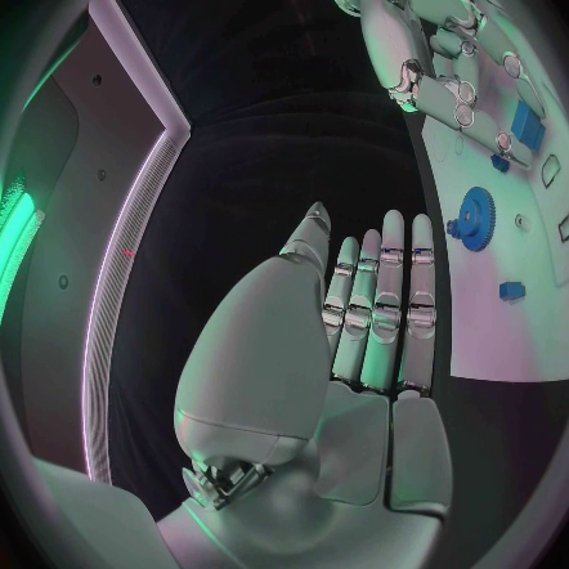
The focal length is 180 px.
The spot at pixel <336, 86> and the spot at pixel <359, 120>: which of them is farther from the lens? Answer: the spot at pixel <336, 86>
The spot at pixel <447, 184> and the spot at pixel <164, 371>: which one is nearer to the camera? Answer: the spot at pixel <447, 184>
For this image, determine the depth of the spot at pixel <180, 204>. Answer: 0.937 m
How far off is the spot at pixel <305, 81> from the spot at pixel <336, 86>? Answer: 0.185 m
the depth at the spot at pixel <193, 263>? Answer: 0.759 m
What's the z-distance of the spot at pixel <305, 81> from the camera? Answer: 0.745 m
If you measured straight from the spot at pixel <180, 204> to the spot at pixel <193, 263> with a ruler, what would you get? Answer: 0.423 m
